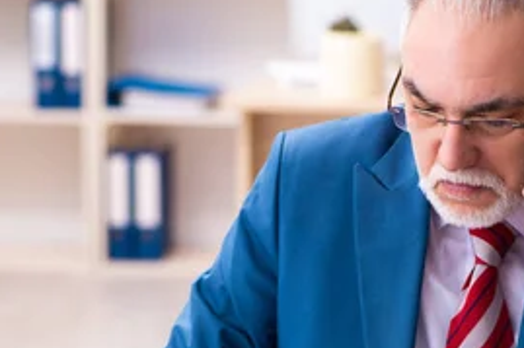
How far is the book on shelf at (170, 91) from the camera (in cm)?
614.1
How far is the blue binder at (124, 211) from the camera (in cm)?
619.5
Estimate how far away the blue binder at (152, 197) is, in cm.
617.2
